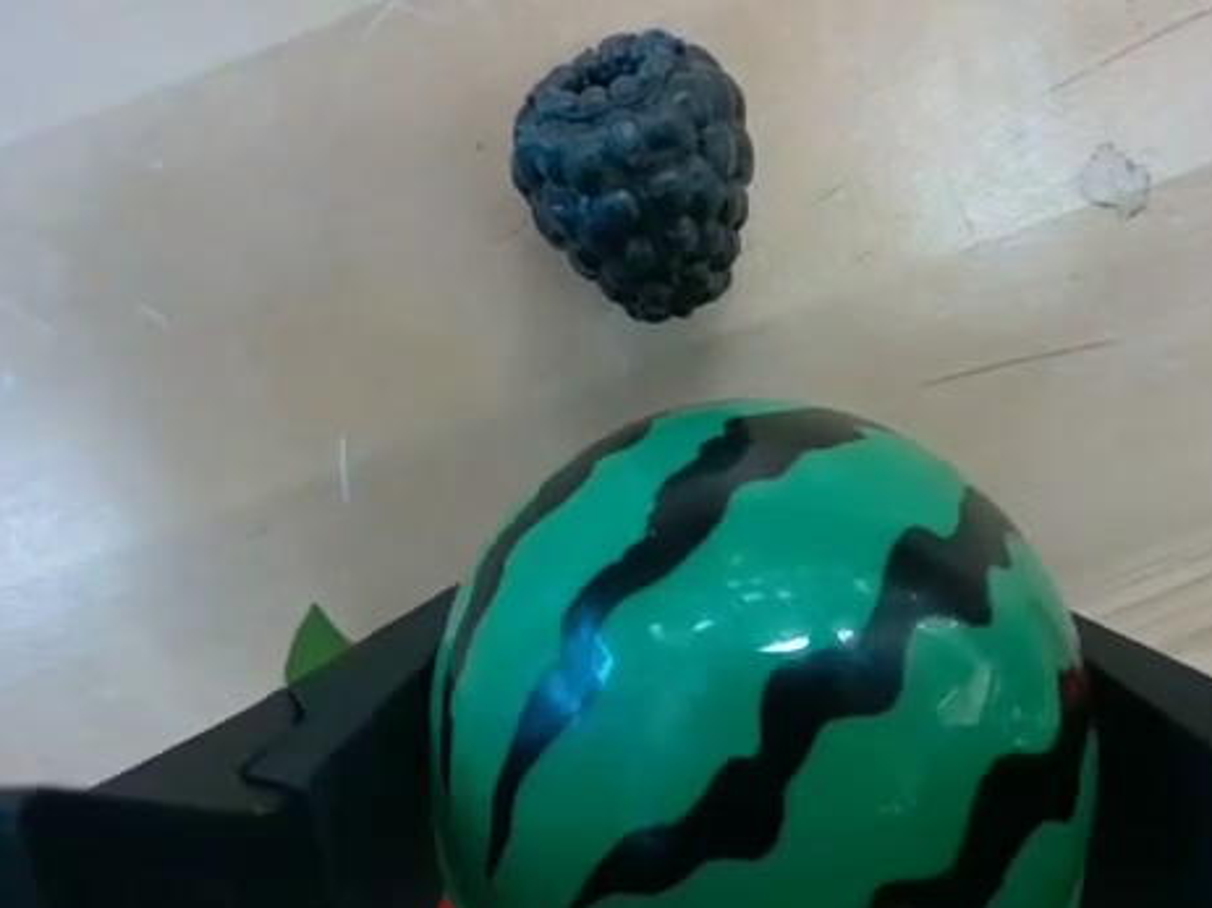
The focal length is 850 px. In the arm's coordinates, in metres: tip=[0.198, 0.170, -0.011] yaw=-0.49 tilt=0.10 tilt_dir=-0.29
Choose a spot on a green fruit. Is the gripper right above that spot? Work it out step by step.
Green fruit: pixel (765, 741)
Where the gripper would land: (749, 626)
Offset right in the picture ≈ -0.007 m
Offset up in the picture ≈ 0.015 m, ignoring height (the point only appears below the landing spot because of the viewpoint)
Picture right, in the arm's axes = (cos(yaw), sin(yaw)) = (cos(-0.49), sin(-0.49)) = (0.882, -0.471)
Picture up, in the arm's axes = (-sin(yaw), cos(yaw)) = (0.471, 0.882)
Move = offset right · picture right + offset up · picture up = -0.007 · (0.882, -0.471) + 0.015 · (0.471, 0.882) = (0.001, 0.017) m
Target = tip + move = (0.198, 0.170) + (0.001, 0.017) = (0.199, 0.187) m
Distance to move = √(0.001² + 0.017²) = 0.017 m
Lined up (within 0.02 m)? 0.017 < 0.02, so yes
